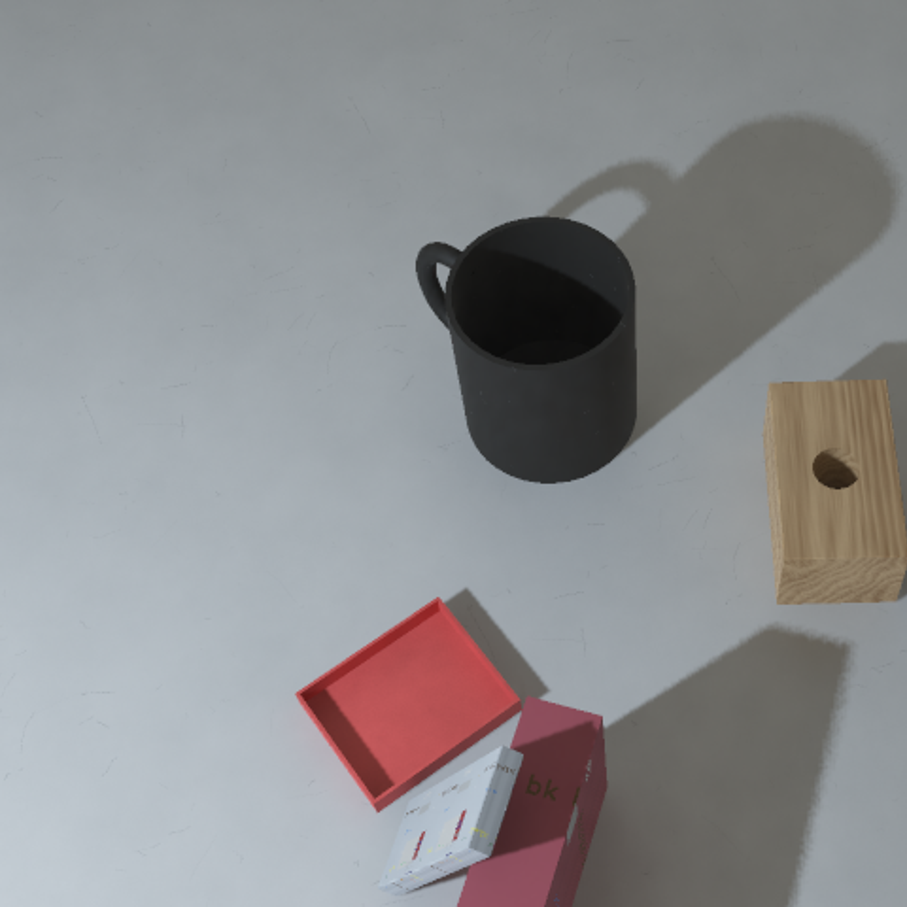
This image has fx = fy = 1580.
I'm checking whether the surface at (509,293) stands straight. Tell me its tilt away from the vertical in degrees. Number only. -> 0
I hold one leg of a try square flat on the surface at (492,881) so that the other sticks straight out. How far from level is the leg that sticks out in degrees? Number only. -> 90
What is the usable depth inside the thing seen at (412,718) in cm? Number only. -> 1.1
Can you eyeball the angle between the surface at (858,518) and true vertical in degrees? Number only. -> 90
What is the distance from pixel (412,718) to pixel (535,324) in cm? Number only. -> 21.2
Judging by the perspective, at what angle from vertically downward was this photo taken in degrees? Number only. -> 32
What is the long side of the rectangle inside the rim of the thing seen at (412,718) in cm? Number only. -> 7.5
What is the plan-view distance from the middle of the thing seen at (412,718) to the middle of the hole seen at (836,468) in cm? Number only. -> 21.7
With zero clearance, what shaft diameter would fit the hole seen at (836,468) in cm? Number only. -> 2.2
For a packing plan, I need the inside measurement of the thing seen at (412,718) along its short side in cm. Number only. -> 6.2
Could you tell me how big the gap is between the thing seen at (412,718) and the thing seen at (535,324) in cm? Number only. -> 7.7
